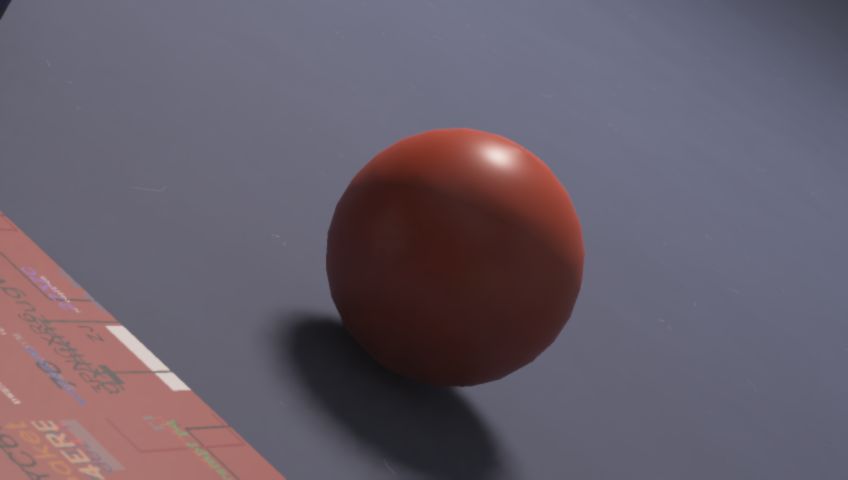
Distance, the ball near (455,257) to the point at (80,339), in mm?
136

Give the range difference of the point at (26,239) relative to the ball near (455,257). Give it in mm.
-100

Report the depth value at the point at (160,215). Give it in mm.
480

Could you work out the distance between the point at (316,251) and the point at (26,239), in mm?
180

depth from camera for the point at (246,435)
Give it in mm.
400

